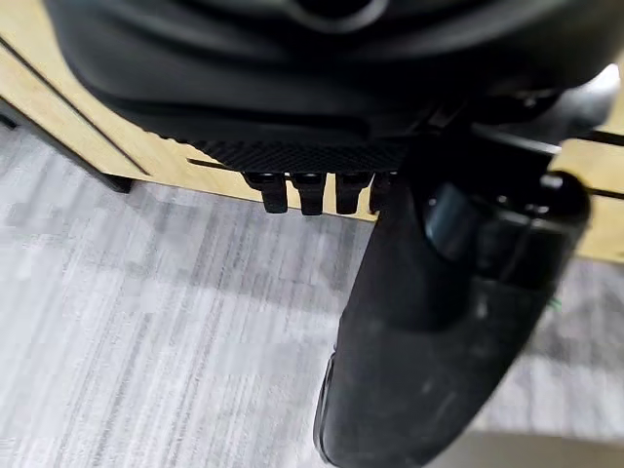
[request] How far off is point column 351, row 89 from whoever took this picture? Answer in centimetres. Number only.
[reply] 4.5
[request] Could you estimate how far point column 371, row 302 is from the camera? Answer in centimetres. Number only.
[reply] 6.3
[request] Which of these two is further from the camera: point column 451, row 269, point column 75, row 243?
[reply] point column 75, row 243
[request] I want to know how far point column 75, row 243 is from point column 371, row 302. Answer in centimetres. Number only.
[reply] 92.3
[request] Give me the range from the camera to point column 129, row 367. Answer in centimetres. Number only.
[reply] 62.9
